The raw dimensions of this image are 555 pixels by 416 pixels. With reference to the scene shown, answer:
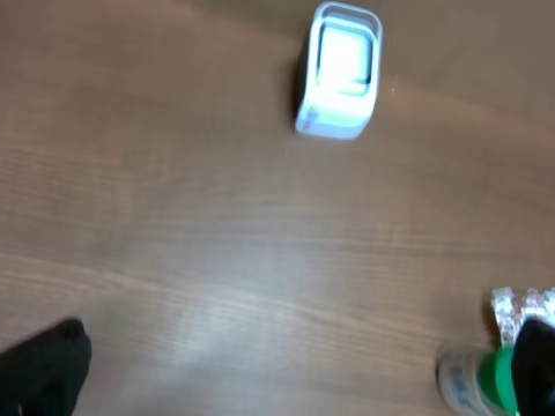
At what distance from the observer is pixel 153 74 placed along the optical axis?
1.492 feet

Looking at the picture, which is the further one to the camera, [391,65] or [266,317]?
[391,65]

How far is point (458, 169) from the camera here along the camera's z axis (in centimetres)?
53.7

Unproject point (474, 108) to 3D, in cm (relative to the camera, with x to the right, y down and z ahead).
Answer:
(31.4, -15.9, 59.4)

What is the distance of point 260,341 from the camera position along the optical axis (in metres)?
0.378

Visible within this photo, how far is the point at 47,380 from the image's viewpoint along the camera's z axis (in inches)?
3.19

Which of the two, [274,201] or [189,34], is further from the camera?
[189,34]

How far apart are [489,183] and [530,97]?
18.5 centimetres

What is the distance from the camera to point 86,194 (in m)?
0.382

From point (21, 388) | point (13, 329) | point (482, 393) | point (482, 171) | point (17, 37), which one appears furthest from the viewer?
point (482, 171)

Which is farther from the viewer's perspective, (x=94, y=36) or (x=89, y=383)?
(x=94, y=36)

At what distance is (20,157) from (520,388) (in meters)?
0.440

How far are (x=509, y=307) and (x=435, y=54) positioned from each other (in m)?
0.372

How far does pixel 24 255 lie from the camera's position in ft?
1.139

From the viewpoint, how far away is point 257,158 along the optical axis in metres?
0.452

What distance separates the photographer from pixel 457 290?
1.519 ft

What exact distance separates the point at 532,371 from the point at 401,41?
1.832 ft

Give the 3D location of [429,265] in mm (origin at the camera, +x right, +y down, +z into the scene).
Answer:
(189, 71, 465)

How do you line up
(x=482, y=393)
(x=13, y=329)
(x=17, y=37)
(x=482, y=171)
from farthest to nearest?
(x=482, y=171), (x=17, y=37), (x=482, y=393), (x=13, y=329)

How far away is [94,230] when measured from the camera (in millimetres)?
372

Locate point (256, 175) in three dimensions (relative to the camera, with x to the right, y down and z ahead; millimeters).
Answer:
(-25, -39, 444)

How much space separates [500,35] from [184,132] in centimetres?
48.0

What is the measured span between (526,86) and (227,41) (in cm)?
47.4
